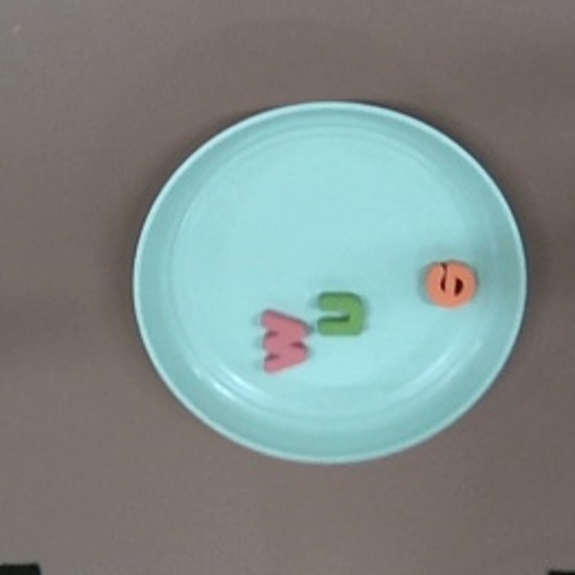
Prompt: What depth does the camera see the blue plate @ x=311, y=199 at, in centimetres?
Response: 43.3 centimetres

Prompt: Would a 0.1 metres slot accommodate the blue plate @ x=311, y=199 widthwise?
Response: No

